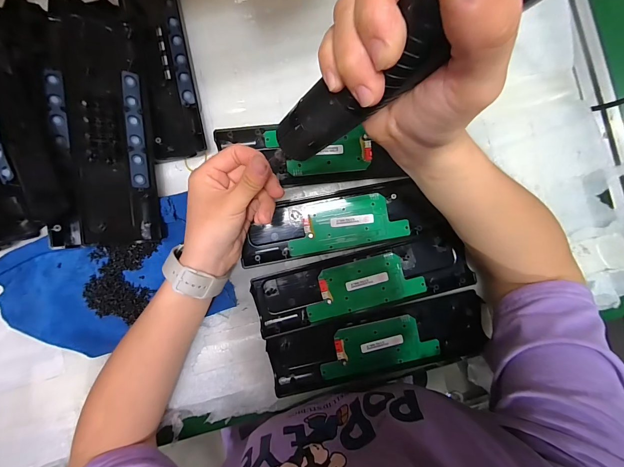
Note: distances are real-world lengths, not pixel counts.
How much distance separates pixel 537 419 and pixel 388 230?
200mm

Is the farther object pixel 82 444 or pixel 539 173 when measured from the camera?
pixel 539 173

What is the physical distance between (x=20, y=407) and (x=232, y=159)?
0.374 metres

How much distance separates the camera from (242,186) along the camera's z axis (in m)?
0.252

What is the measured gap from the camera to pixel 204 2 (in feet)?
1.140

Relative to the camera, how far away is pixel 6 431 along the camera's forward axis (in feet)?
1.072

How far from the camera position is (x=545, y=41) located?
14.09 inches

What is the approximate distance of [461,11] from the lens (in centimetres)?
9.7

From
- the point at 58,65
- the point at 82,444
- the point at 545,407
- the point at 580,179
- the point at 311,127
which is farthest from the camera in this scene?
the point at 580,179

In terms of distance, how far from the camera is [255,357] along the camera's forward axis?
334mm

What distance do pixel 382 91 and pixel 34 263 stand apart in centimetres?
40.2

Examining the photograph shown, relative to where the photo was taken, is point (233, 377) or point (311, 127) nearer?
point (311, 127)

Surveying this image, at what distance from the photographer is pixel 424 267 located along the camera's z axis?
34.6cm

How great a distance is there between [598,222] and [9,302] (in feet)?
2.237

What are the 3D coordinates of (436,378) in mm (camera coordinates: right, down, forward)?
(465, 546, 1101)

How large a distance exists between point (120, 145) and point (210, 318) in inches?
8.31

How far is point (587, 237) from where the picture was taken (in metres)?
0.350

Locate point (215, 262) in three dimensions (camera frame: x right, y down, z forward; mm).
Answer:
(-87, 26, 264)

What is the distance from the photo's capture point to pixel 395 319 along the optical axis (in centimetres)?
33.7

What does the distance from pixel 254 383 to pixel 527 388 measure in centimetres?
26.1

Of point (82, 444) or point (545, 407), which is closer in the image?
point (545, 407)

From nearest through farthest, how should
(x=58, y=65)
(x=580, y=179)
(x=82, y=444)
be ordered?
(x=82, y=444) < (x=58, y=65) < (x=580, y=179)

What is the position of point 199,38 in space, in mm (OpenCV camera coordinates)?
(-132, -228, 347)
